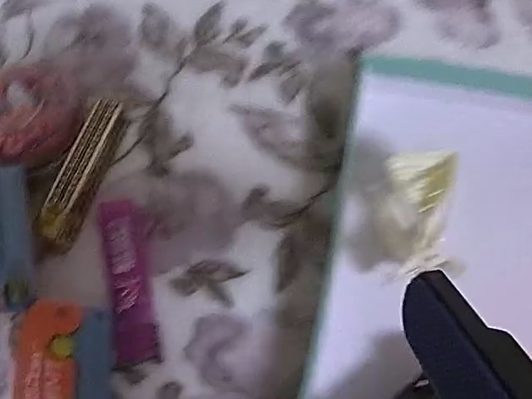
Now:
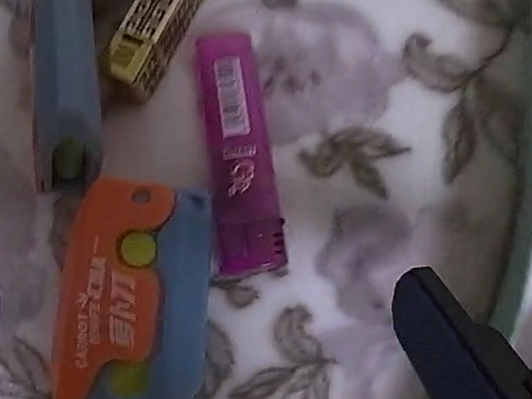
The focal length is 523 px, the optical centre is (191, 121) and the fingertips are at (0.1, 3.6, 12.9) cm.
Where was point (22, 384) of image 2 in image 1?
out of view
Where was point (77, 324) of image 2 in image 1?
[25, 394]
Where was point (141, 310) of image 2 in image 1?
[65, 383]
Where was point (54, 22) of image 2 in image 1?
[1, 197]
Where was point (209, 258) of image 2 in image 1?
[110, 352]
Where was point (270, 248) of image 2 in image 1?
[151, 344]
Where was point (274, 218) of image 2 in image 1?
[152, 325]
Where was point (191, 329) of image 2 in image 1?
[99, 396]
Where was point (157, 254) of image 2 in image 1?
[74, 349]
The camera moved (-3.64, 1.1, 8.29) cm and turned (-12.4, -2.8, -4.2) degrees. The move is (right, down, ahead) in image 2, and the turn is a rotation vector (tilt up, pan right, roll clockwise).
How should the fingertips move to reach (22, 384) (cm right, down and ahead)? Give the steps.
In image 1: out of view, so can't triangulate
Estimated depth ≈ 15.2 cm
Right of the camera ≈ -5.6 cm
Down from the camera ≈ 8.8 cm
From the fingertips = (right, down, depth) - fingertips = (-5.6, 8.8, 15.2) - (0.1, 3.6, 12.9) = (-5.7, 5.2, 2.3) cm
Would the fingertips close on that exact spot? no
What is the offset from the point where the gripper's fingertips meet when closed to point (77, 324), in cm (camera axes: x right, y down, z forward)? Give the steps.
In image 1: (25, 394)
Lens distortion: too large to triangulate
Estimated depth ≈ 13.6 cm
Right of the camera ≈ -3.2 cm
Down from the camera ≈ 5.7 cm
From the fingertips = (right, down, depth) - fingertips = (-3.2, 5.7, 13.6) - (0.1, 3.6, 12.9) = (-3.3, 2.1, 0.7) cm
Would the fingertips close on that exact spot? no
